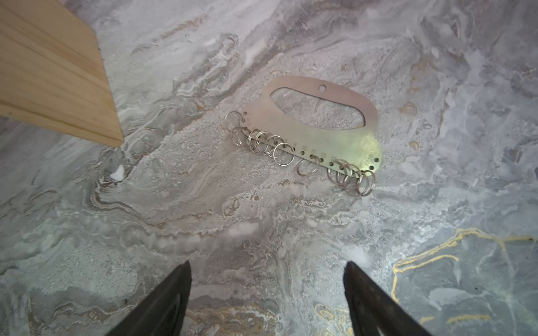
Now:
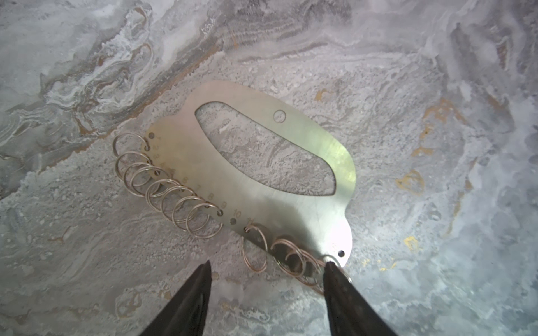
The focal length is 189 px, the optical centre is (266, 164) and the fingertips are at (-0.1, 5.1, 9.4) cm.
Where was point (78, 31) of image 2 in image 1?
[195, 54]
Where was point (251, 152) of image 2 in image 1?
[304, 105]
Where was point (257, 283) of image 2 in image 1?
[315, 182]
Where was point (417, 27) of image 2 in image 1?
[399, 23]
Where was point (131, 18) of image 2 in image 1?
[225, 43]
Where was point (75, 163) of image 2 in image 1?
[194, 127]
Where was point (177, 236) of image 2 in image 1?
[260, 161]
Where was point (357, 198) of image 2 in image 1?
[375, 123]
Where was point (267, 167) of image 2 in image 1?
[315, 113]
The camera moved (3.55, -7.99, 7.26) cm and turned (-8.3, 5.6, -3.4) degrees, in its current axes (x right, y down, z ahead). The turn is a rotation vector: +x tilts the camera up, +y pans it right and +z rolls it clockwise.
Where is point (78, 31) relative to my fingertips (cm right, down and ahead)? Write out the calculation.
Match in image 1: (195, 54)
Lens distortion: small
Corrected for the turn = (195, 54) rotated by (8.3, -5.6, 3.4) degrees = (173, 2)
Parallax in x = 173 - 78 = 95 px
Pixels from centre = 173 - 266 = -93 px
Depth = (focal length * move right - pixels from centre * move ahead) / parallax = (189 * 3.55 - (-93) * 7.26) / 95 = (670.95 - (-675.18)) / 95 = 1346.13 / 95 = 14.2 cm
Right of the camera ~ -14.2 cm
Down from the camera ~ -9.4 cm
From the fingertips = (right, down, depth) - fingertips = (-14.2, -9.4, 14.2) - (-0.1, 5.1, 9.4) = (-14.1, -14.5, 4.8) cm
Is that point where the fingertips would close? no
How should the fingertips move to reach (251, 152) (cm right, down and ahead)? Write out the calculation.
Match in image 1: (304, 105)
Lens distortion: small
Corrected for the turn = (304, 105) rotated by (8.3, -5.6, 3.4) degrees = (291, 77)
Parallax in y = 77 - 152 = -75 px
Pixels from centre = 77 - 164 = -87 px
Depth = (focal length * move down - pixels from centre * move ahead) / parallax = (189 * (-7.99) - (-87) * 7.26) / (-75) = (-1510.11 - (-631.62)) / (-75) = -878.49 / (-75) = 11.7 cm
Right of the camera = (x - centre x) * depth / focal length = (251 - 266) * 11.7 / 189 = -0.9 cm
Down from the camera = (y - centre y) * depth / focal length = (152 - 164) * 11.7 / 189 = -0.7 cm
From the fingertips = (right, down, depth) - fingertips = (-0.9, -0.7, 11.7) - (-0.1, 5.1, 9.4) = (-0.8, -5.8, 2.3) cm
Is that point where the fingertips would close? no
